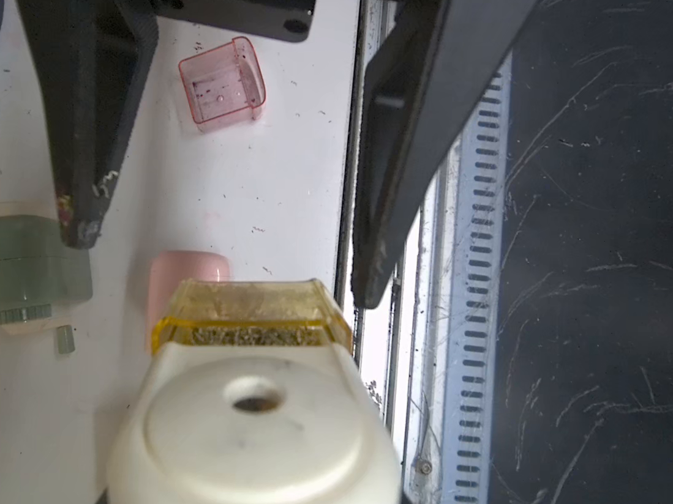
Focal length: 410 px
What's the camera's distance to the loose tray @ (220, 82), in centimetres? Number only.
33.6
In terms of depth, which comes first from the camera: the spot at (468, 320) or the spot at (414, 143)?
spot at (414, 143)
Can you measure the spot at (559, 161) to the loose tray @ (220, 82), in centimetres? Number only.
29.2
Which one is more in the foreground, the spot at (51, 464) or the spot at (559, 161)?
spot at (51, 464)
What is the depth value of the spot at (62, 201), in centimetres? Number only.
9.1
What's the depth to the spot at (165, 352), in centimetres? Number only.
7.8
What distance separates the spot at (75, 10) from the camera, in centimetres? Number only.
7.5
